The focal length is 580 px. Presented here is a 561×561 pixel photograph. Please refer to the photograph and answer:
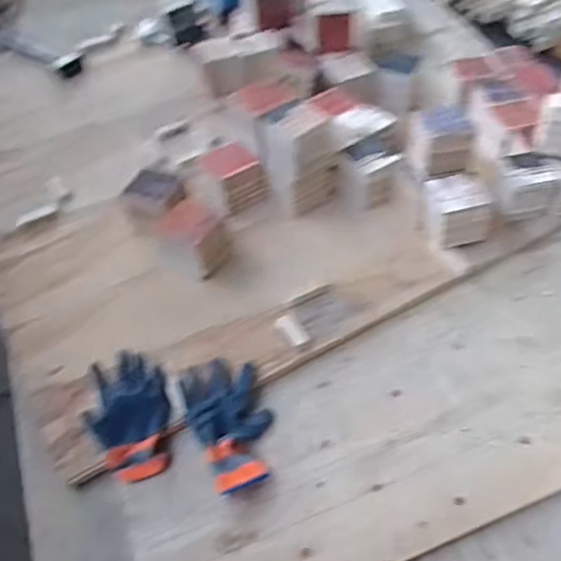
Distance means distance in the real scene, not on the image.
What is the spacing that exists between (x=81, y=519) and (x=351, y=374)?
0.419 m

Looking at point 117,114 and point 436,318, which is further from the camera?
point 117,114

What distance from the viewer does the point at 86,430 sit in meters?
0.791

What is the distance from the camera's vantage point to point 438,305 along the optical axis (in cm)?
96.0

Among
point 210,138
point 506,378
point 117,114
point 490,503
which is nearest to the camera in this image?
point 490,503

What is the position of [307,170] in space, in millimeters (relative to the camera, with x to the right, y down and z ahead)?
(50, -182, 1028)

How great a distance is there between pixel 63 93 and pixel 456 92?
2.736 feet

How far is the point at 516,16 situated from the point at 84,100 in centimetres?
173.3

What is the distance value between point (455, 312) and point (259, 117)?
1.473ft

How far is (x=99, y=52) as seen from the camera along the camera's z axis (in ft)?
4.599

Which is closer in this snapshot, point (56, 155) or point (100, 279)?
point (100, 279)

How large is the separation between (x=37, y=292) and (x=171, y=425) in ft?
1.004

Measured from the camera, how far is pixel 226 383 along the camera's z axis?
0.840 m

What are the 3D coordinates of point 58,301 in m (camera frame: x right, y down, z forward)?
(-0.329, 0.037, 0.914)

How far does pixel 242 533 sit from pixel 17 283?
510 mm

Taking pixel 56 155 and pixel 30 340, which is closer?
pixel 30 340

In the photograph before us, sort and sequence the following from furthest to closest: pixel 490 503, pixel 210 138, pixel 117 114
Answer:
pixel 117 114
pixel 210 138
pixel 490 503

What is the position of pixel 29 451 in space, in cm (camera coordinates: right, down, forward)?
(-33.2, 23.1, 78.6)

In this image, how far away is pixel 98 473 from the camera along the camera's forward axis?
768 mm

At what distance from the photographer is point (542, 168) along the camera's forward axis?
1.027 metres

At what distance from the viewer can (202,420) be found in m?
0.790

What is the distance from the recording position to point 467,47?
54.60 inches

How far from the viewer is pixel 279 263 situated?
101.0cm
